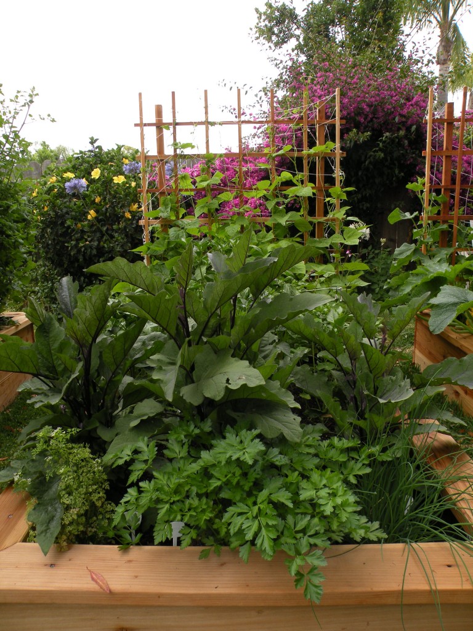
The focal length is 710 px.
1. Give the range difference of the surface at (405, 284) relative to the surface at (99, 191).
-1.71 metres.
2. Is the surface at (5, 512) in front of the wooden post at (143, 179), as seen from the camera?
Yes.
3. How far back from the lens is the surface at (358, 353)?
2.65 metres.
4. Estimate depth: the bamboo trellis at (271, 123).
4.39 metres.
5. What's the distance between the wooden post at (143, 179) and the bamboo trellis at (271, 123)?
0.87 metres.
